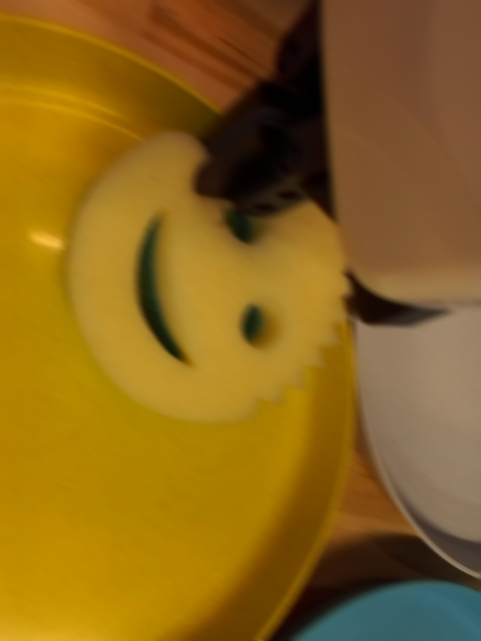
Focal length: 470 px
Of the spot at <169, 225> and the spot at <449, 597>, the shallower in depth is the spot at <169, 225>.
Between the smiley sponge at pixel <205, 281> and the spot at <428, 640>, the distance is 224mm.
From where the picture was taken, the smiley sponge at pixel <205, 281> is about 155mm away.
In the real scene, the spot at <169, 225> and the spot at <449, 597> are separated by 226mm, point to point.
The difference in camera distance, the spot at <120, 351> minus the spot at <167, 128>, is -50mm.
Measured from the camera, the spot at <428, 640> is 234mm away.
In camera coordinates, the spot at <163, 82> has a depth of 185mm.
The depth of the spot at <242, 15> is 234mm.
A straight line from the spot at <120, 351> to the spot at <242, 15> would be 179mm long.
